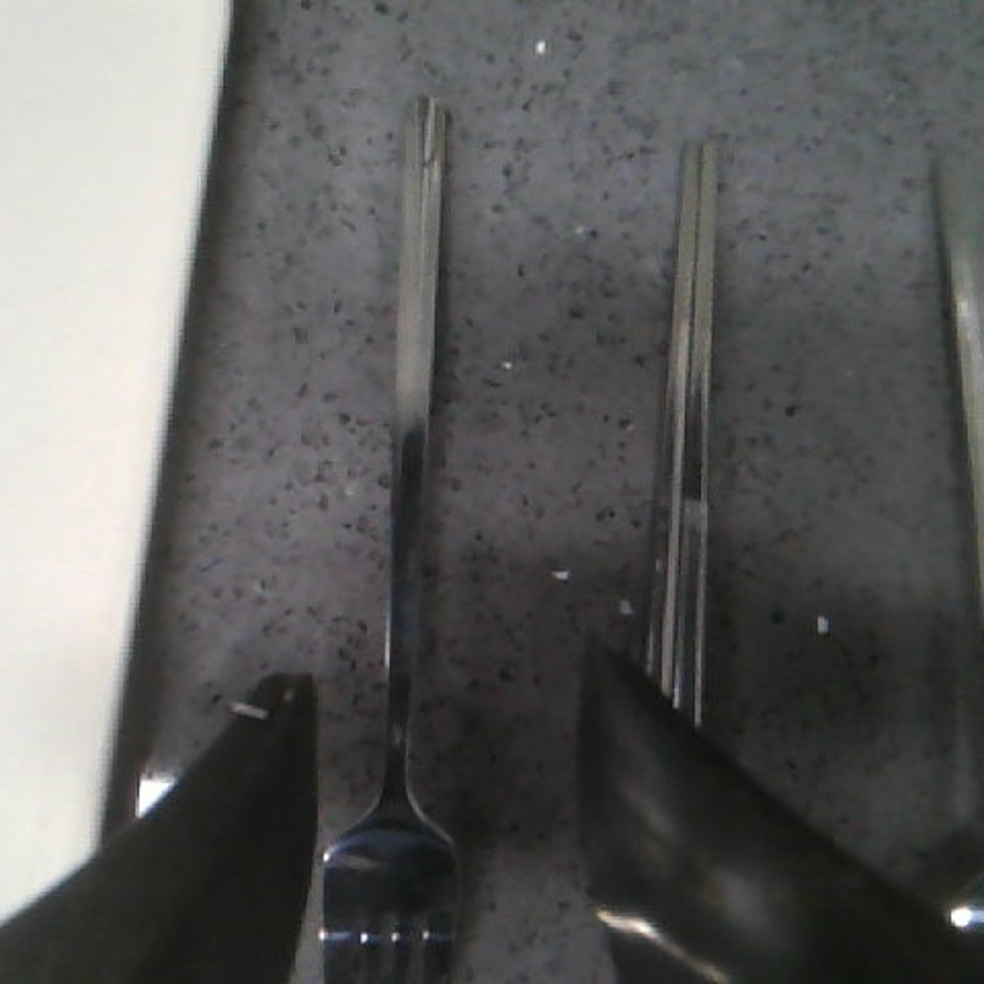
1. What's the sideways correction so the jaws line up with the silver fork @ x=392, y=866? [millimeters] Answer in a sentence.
The left-right offset of the silver fork @ x=392, y=866 with respect to the end effector is 11mm left.
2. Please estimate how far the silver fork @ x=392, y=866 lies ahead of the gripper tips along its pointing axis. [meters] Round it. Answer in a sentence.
The fingertips would come level with the silver fork @ x=392, y=866 after a forward move of 0.05m.
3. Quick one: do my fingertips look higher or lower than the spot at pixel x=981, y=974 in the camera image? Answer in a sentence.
In the camera image, the fingertips appear higher than the spot at pixel x=981, y=974.
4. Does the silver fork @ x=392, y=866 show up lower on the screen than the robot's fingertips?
Yes.
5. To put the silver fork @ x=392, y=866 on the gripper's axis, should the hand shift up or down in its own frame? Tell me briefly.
Shift down.
